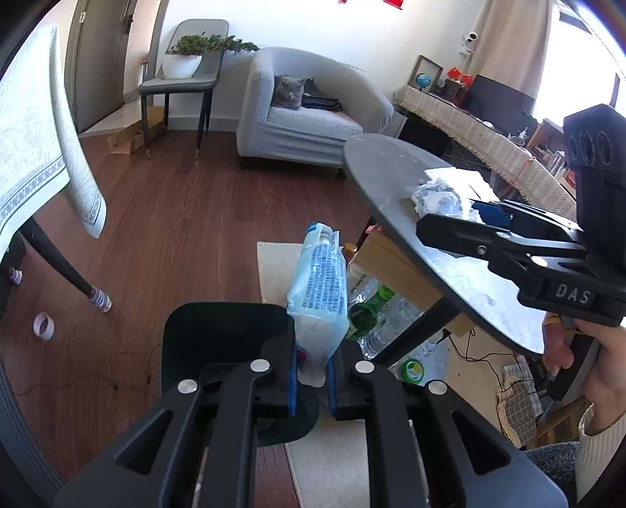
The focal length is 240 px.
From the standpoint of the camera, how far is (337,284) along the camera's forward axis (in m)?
0.091

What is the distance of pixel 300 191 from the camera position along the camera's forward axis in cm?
115.0

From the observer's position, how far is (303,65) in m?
1.107

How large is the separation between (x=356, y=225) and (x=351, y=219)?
0.140ft

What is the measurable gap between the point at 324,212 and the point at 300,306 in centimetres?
103.8

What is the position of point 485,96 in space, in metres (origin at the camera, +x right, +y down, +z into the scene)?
(1.262, -1.176, 1.083)

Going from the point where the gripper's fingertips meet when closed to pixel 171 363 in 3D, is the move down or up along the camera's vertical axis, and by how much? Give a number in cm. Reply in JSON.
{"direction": "down", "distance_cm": 12.7}

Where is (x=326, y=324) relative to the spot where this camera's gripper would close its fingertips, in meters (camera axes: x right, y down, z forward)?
(0.005, -0.012, -0.051)

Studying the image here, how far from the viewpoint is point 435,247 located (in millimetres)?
115

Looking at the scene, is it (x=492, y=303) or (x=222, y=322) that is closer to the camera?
(x=492, y=303)

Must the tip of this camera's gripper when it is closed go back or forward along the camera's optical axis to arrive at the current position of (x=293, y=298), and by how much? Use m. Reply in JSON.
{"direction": "back", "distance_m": 0.045}

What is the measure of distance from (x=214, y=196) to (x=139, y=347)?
0.690m

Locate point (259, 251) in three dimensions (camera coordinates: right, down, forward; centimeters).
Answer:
(-17.7, -2.5, 82.4)

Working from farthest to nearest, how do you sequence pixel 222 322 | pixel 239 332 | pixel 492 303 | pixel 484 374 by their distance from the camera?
1. pixel 484 374
2. pixel 239 332
3. pixel 222 322
4. pixel 492 303

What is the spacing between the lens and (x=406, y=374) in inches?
13.55

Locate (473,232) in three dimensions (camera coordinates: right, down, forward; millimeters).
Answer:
(79, -13, 97)

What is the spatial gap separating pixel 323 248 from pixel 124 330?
679mm

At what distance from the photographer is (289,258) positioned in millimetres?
842

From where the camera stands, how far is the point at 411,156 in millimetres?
389

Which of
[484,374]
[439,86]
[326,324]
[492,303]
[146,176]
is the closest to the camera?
[326,324]

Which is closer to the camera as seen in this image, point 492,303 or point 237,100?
point 492,303

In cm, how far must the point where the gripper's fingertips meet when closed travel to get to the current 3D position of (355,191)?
15.5

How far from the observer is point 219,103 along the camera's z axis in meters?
1.269

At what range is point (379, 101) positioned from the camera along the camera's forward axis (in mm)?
963

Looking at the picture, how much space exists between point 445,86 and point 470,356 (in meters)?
1.851

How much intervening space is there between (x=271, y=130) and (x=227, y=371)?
3.135 feet
